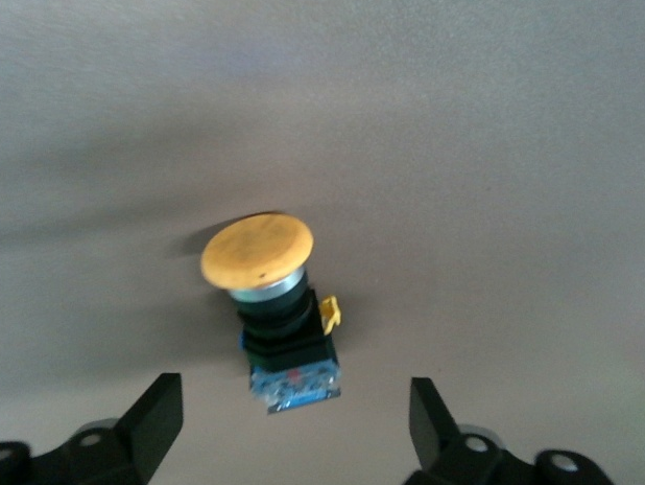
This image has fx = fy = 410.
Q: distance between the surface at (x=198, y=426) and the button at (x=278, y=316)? about 104 millimeters
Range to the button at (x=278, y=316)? about 145 millimeters
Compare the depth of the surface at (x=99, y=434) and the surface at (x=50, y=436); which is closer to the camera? the surface at (x=99, y=434)
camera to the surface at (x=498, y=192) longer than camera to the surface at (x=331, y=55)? yes
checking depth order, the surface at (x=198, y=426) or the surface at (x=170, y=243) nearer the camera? the surface at (x=170, y=243)
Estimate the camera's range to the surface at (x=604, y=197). about 173 millimeters
